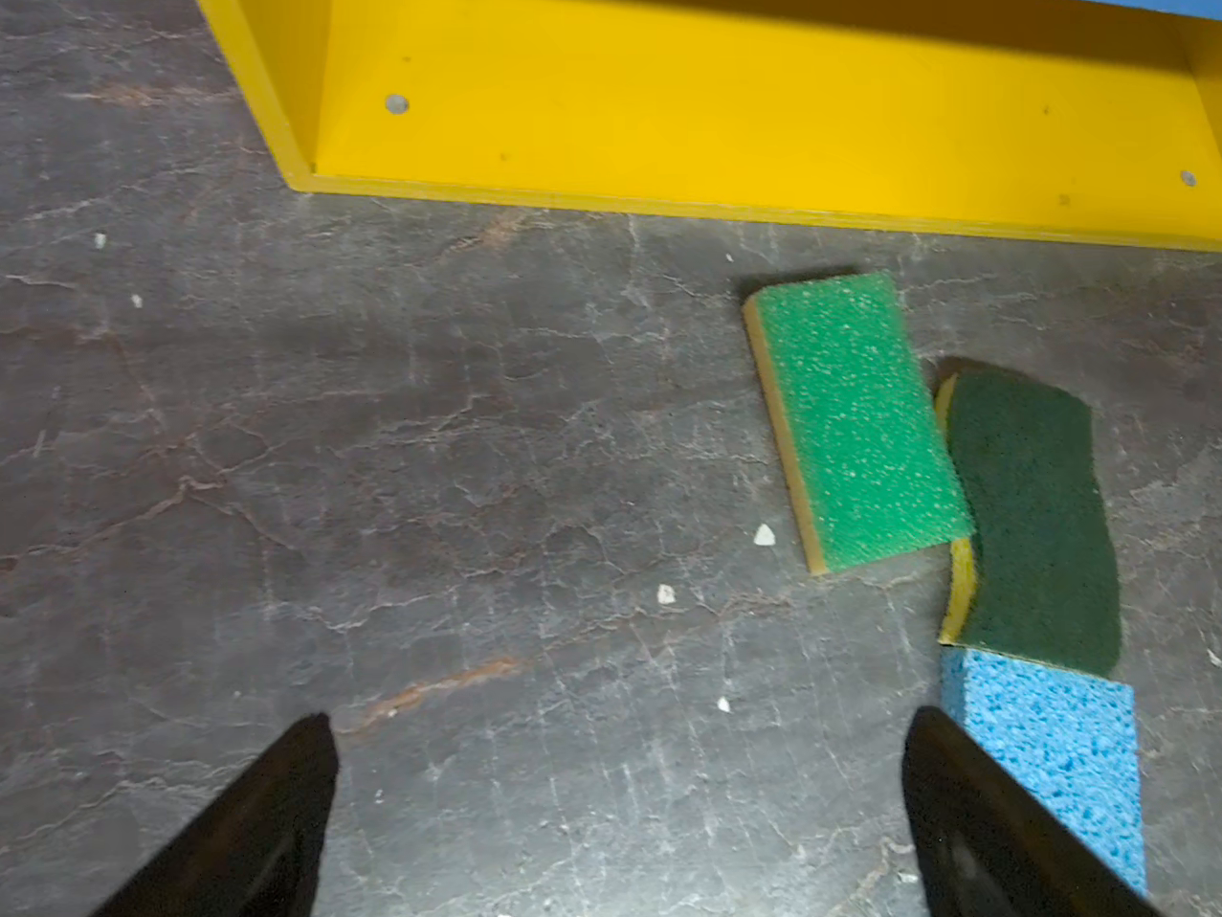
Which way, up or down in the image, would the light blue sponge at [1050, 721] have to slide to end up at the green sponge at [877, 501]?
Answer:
up
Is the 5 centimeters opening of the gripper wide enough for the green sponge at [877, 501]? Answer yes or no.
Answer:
no
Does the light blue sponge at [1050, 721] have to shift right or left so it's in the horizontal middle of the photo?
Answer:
left
